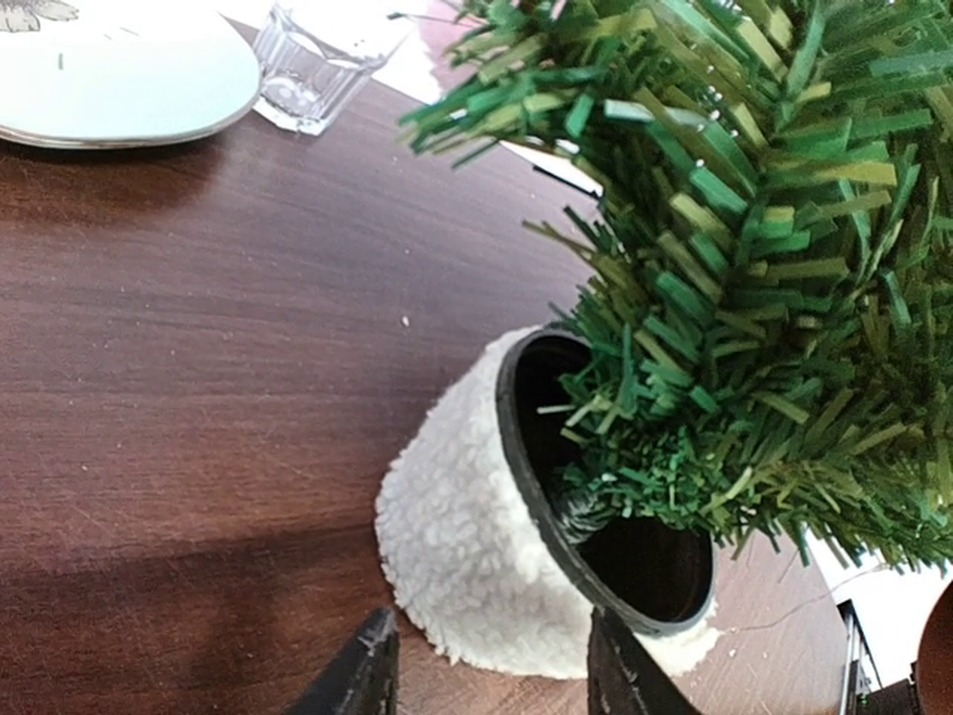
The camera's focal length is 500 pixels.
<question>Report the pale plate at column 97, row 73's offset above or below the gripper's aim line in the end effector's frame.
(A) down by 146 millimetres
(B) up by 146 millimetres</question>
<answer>(B) up by 146 millimetres</answer>
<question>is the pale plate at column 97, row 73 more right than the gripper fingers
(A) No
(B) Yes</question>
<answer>(A) No</answer>
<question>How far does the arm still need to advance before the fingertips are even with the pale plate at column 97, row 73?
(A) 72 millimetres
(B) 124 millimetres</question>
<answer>(B) 124 millimetres</answer>
